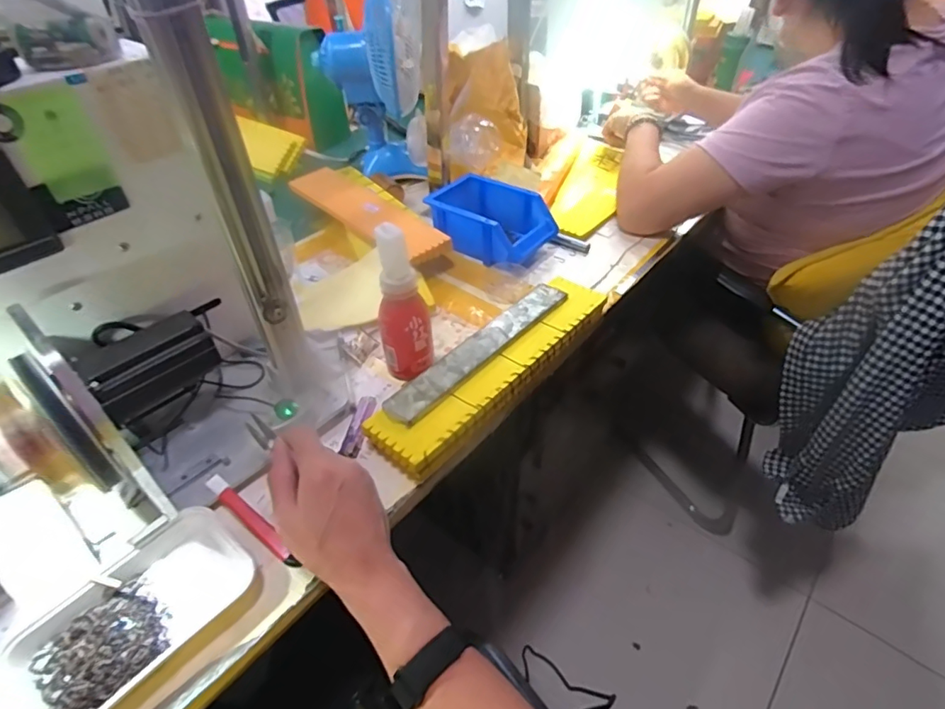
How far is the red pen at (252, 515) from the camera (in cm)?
49.6
